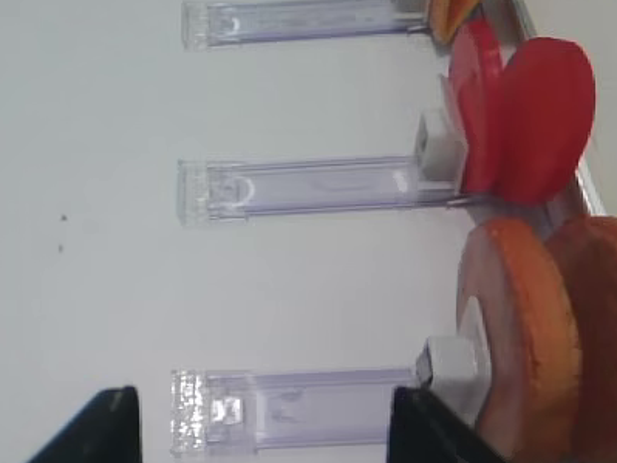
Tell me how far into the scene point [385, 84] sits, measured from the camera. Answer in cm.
45 cm
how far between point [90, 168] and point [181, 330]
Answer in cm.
12 cm
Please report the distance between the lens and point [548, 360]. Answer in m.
0.25 m
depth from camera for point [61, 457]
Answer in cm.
9 cm
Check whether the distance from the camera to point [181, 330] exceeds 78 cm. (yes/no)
no
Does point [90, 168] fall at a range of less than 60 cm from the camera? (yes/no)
yes
